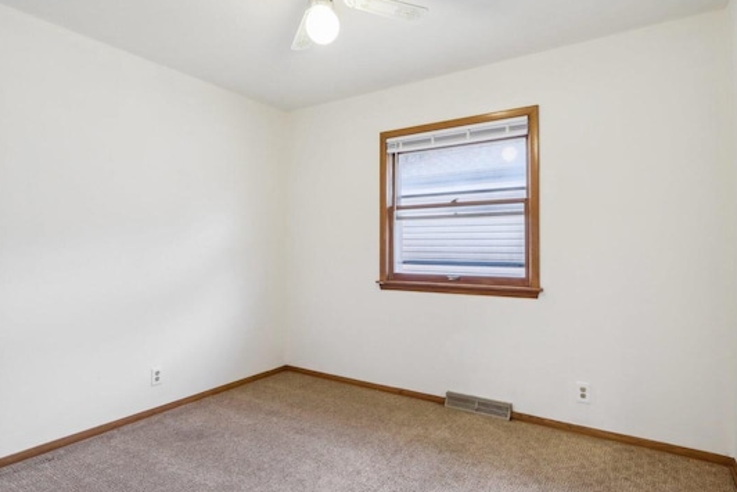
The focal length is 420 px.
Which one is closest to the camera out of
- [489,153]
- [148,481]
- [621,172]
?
[148,481]

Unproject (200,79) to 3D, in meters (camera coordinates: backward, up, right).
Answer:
(-3.34, 1.33, -1.35)

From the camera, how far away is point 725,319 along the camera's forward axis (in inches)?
91.3

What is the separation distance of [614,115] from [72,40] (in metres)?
3.40

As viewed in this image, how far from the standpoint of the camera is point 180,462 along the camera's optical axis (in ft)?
7.81

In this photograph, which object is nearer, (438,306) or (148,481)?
(148,481)

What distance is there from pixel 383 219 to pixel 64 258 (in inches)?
87.5

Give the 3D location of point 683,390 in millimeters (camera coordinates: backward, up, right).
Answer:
(-2427, -815, 1790)

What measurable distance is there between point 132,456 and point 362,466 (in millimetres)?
1313

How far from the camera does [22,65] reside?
94.1 inches

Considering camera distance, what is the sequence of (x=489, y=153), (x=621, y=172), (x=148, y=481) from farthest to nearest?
(x=489, y=153) > (x=621, y=172) > (x=148, y=481)

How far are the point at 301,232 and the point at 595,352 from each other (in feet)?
8.56

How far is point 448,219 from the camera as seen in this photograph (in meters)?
3.34

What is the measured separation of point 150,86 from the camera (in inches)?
119

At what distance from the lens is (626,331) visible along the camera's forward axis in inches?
101

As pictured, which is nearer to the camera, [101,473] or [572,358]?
[101,473]

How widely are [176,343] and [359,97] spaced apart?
8.20 feet

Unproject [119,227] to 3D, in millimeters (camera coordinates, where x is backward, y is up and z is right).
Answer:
(-2845, 125, -1676)

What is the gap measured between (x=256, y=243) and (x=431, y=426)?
214 centimetres

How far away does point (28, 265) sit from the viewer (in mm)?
2418

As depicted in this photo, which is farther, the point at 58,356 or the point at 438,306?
the point at 438,306

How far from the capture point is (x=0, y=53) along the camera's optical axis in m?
2.30

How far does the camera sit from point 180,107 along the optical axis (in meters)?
3.22
